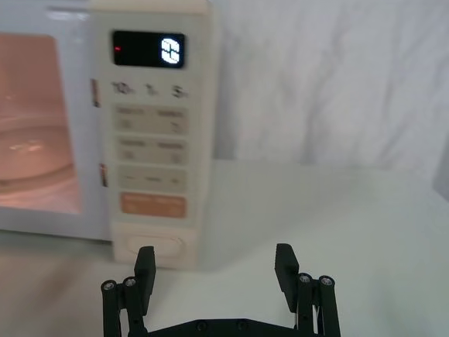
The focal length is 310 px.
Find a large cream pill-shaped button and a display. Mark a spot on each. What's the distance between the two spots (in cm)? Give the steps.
Large cream pill-shaped button: pixel (167, 247), depth ≈ 28.8 cm
Display: pixel (135, 48), depth ≈ 21.1 cm
Offset in the image plane ≈ 16.2 cm
Depth offset = 28.8 − 21.1 = 7.7 cm
Distance = √(offset in the image plane² + depth offset²) = √(16.2² + 7.7²) = 17.9 cm
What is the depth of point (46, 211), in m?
0.32
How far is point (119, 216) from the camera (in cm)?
27.7
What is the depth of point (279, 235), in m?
0.37
